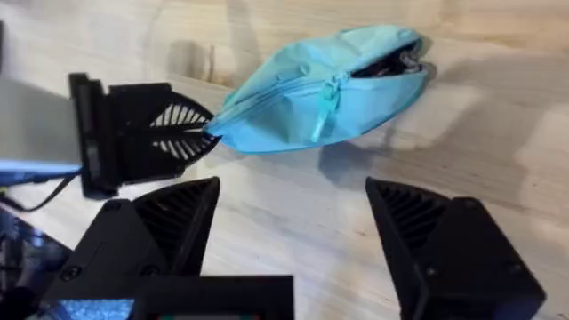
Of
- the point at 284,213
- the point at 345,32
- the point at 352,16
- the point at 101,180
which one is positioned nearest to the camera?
the point at 101,180

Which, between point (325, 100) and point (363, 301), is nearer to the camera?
point (325, 100)

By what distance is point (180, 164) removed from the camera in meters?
0.296

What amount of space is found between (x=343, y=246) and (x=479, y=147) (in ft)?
0.570

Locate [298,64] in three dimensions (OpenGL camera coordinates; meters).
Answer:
(0.009, 0.080, -0.287)

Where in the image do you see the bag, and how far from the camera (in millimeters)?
(302, 89), 284 millimeters

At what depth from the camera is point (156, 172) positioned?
0.285m

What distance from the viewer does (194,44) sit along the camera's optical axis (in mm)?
418

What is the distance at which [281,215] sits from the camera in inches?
15.70

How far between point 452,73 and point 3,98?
0.341 metres

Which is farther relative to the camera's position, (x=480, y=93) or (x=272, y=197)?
(x=272, y=197)

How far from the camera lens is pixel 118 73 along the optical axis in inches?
19.08

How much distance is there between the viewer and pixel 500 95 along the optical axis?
282 millimetres

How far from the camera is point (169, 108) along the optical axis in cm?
31.5

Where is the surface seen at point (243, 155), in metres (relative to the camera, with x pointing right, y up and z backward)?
(-0.057, 0.000, -0.410)

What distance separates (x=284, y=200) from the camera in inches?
15.52

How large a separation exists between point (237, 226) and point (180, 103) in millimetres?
191

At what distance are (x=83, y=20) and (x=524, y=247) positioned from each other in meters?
0.640
